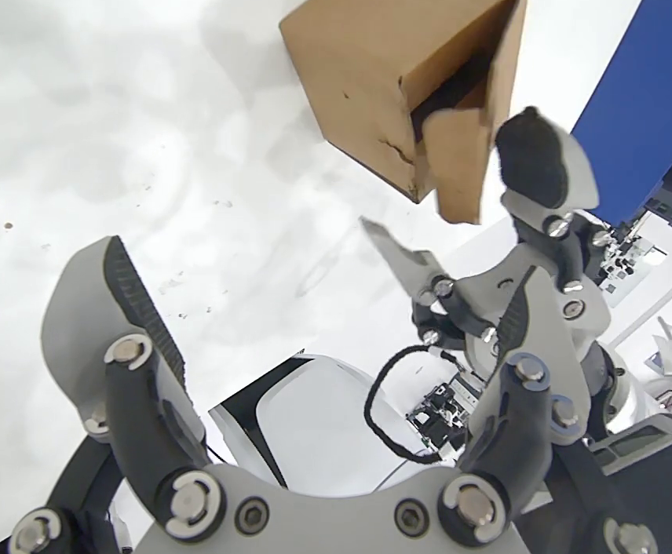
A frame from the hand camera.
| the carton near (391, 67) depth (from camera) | 13.9 cm. |
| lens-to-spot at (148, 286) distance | 22.5 cm. |
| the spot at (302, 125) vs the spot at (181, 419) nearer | The spot at (181, 419). |
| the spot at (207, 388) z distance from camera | 34.9 cm. |
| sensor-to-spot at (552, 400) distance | 8.3 cm. |
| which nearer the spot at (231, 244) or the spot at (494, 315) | The spot at (494, 315). |
